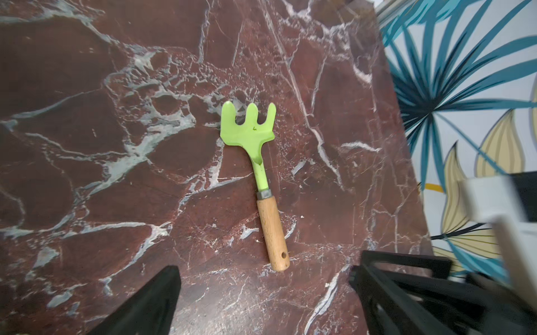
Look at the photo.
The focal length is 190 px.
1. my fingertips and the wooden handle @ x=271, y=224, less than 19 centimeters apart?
yes
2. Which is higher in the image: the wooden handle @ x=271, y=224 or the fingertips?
the wooden handle @ x=271, y=224
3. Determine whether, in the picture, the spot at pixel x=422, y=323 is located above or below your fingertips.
below
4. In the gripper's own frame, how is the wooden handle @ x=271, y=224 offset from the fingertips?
right 0.4 centimeters, down 6.5 centimeters and forward 10.4 centimeters
